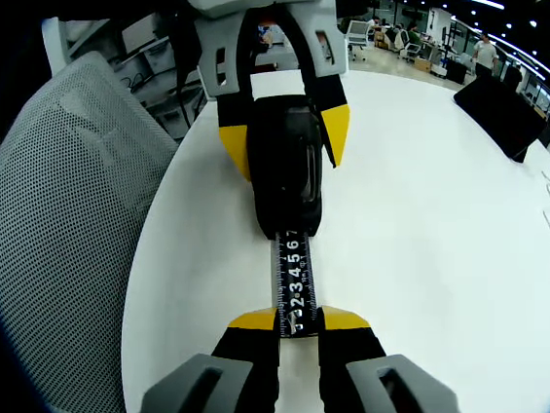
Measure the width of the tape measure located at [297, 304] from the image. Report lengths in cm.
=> Around 2.2 cm
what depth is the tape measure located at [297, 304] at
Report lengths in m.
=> Around 0.115 m
